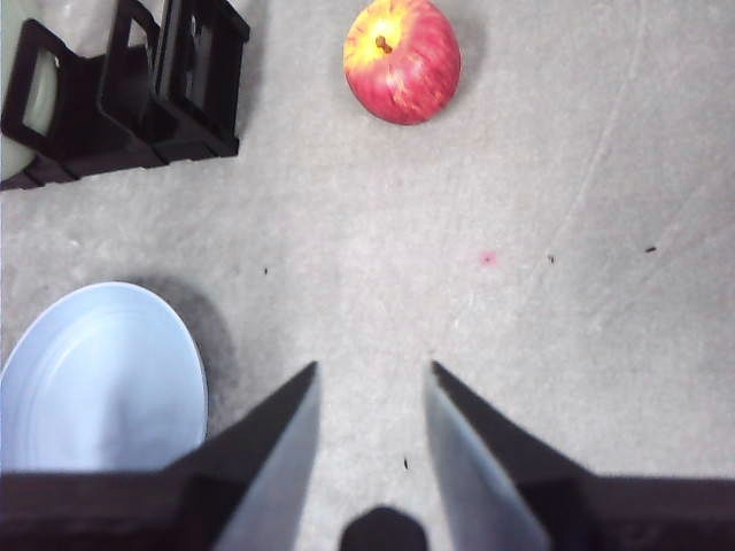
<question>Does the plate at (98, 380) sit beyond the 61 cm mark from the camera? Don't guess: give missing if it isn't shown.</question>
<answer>No.</answer>
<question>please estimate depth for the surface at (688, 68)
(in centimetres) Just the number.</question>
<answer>31.4</answer>
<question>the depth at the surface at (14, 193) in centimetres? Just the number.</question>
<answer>50.3</answer>
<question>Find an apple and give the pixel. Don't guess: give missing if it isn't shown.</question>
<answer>(402, 60)</answer>
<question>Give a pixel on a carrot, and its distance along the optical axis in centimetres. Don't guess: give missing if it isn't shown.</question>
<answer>missing</answer>
